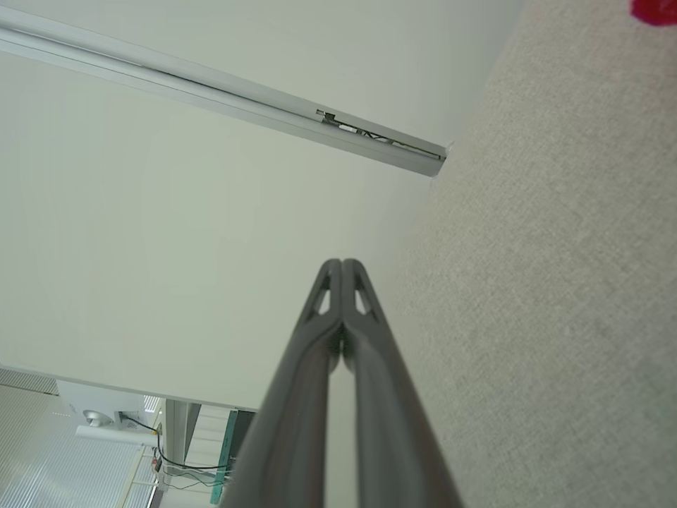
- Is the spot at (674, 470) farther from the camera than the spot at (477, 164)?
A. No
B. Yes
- A
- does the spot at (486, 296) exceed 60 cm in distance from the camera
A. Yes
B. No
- B
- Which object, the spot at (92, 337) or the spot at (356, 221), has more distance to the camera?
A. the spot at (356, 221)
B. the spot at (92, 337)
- B
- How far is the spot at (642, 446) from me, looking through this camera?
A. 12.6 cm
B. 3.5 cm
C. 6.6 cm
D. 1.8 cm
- A
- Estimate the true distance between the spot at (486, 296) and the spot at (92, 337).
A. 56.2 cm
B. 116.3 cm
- B
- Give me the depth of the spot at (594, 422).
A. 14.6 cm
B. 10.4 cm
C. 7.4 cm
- A
